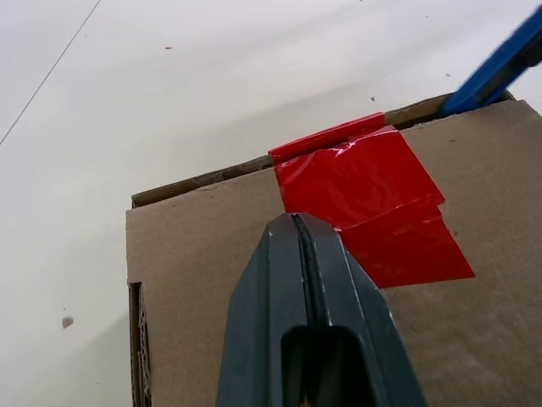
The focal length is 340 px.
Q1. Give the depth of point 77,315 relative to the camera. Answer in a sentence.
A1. Point 77,315 lies at roughly 15.6 centimeters from the camera.

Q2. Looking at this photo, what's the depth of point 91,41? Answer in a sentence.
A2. From the viewpoint of this photo, point 91,41 is 27.6 centimeters away.

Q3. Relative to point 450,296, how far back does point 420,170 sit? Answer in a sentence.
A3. The depth gap between point 450,296 and the farther point 420,170 is 2.2 centimeters.

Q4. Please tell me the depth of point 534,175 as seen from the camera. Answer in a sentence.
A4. The distance between the lens and point 534,175 is 10.5 centimeters.

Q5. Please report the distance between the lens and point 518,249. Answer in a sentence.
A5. The range from the camera to point 518,249 is 9.3 centimeters.

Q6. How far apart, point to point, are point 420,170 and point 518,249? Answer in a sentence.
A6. Measured in 3D, the distance from point 420,170 to point 518,249 is 3.6 centimeters.

